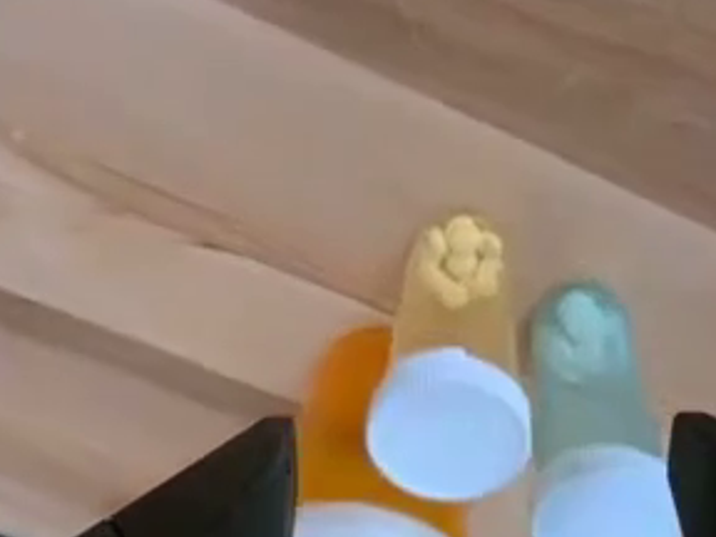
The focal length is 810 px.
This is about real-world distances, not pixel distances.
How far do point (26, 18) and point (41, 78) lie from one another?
0.012 meters

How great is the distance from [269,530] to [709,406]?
0.142 m

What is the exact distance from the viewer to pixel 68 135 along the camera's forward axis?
18.0 centimetres

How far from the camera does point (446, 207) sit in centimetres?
17.6

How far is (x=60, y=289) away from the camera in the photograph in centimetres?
20.3

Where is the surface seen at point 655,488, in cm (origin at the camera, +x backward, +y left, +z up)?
(-12.8, -4.9, -3.6)

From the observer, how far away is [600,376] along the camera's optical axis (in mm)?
158

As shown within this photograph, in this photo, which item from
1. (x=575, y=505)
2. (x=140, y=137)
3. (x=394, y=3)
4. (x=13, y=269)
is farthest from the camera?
(x=13, y=269)

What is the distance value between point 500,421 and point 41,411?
146 mm

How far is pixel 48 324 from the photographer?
8.24 inches

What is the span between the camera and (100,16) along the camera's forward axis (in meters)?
0.165

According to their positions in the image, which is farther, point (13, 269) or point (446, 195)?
point (13, 269)

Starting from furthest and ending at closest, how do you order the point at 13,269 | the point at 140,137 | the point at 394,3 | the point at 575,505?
1. the point at 13,269
2. the point at 140,137
3. the point at 394,3
4. the point at 575,505

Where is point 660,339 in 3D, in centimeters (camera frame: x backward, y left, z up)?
(-18.5, -7.2, -1.7)

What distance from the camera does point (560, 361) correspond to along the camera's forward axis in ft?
0.544

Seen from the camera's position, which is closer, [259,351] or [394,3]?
[394,3]

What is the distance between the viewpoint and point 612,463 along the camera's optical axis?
12.9 cm

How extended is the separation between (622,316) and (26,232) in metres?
0.140

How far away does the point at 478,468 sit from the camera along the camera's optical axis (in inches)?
5.24

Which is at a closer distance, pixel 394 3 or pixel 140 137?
pixel 394 3

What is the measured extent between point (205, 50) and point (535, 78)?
0.066 metres

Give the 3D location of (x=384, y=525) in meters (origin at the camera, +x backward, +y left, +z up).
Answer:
(-0.140, -0.005, -0.045)

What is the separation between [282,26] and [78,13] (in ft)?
0.134
